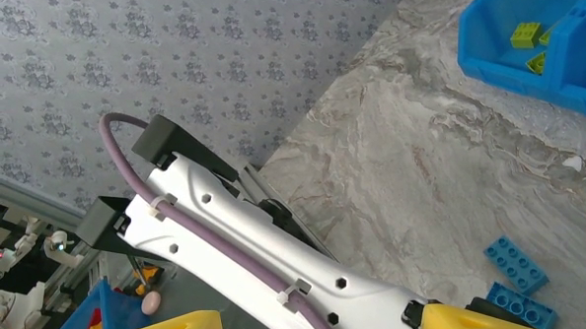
What forward distance along the gripper's pointing direction separates the fingertips from the small blue brick at (525, 274)? Answer in centimetres.

26 cm.

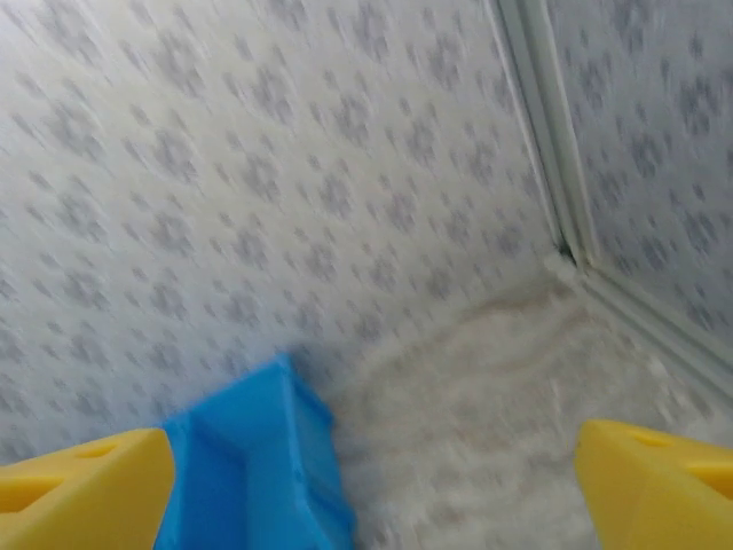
What forward distance along the gripper's pointing direction separates the fingertips from the wallpaper at (241, 180)? Answer in centimetres.

41 cm.

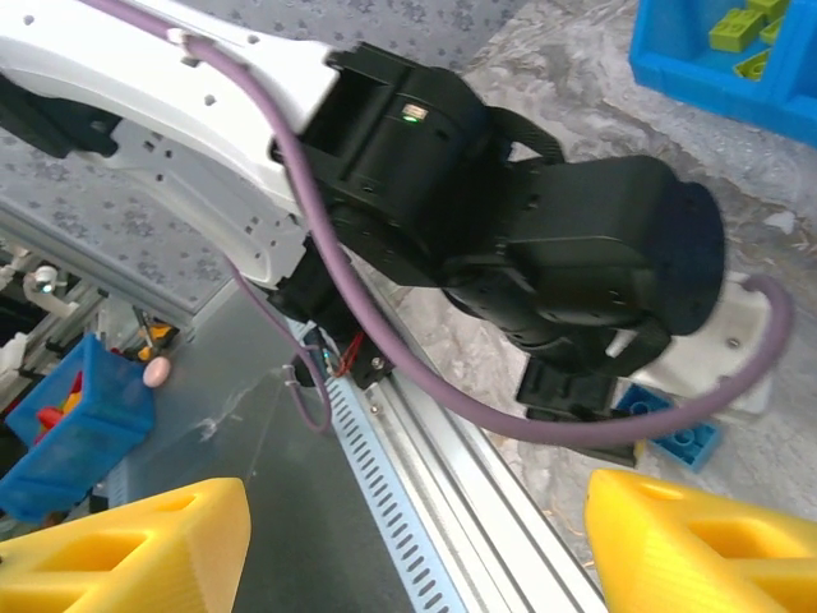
What forward distance along the gripper's pointing direction separates the fingertips from the light blue lego at (691, 447)? Answer in centimetres.

19 cm.

